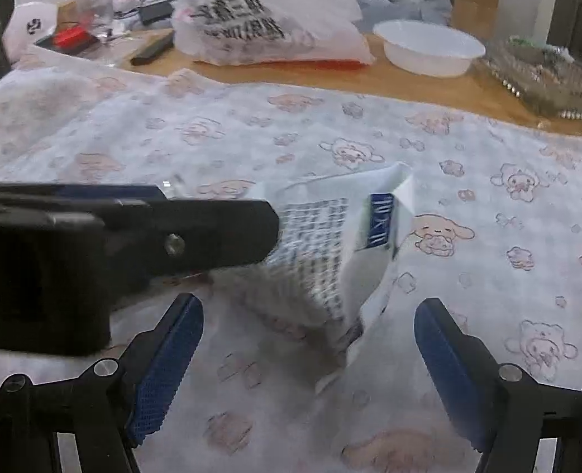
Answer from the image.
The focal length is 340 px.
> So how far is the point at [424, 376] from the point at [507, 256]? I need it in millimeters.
95 mm.
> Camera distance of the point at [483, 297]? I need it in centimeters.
16.4 cm.
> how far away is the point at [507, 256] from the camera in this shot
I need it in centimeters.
17.9 cm.
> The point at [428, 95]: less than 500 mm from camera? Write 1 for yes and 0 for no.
1
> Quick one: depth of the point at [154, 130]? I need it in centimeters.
28.8 cm.
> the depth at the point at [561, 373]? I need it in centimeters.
12.7 cm.
